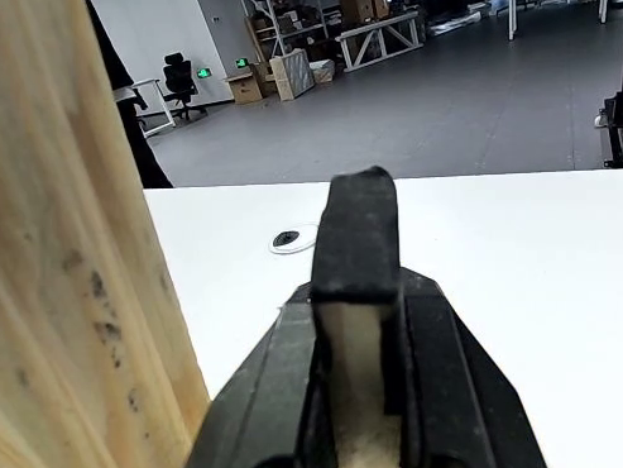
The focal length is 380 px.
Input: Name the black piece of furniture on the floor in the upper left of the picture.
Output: An office chair
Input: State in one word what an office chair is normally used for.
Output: Sitting
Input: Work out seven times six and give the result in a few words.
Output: Forty-two
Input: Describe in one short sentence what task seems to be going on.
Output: A gripper is being held over a white table beside a piece of wood, but the exact task is unclear.
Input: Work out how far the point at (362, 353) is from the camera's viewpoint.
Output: I'd estimate 6.2 cm.
